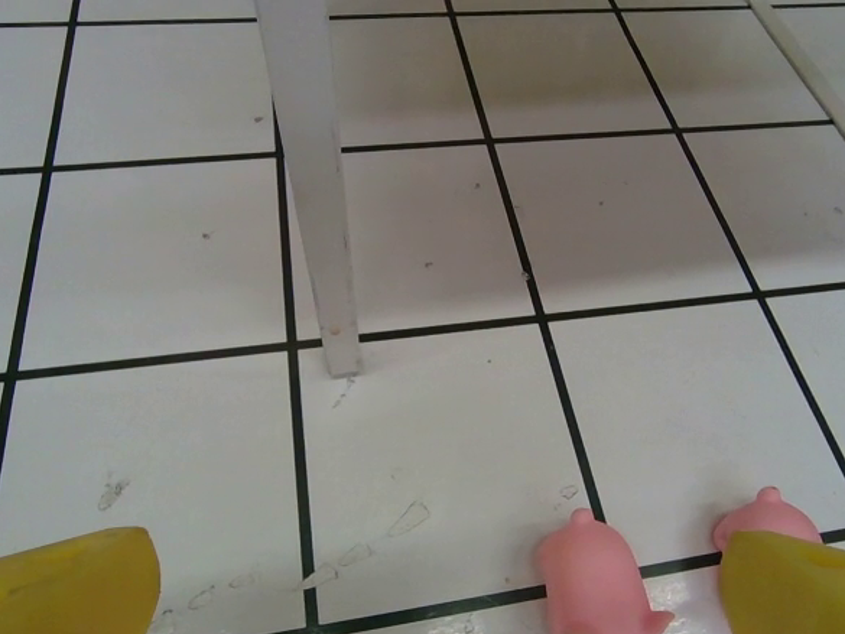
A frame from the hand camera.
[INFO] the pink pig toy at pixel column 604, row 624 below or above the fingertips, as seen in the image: Below.
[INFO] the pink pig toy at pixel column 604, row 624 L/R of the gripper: Right.
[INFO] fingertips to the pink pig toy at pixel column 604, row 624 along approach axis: 4.0 cm.
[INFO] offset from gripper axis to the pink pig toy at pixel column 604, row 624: Right by 4.7 cm; down by 6.7 cm.
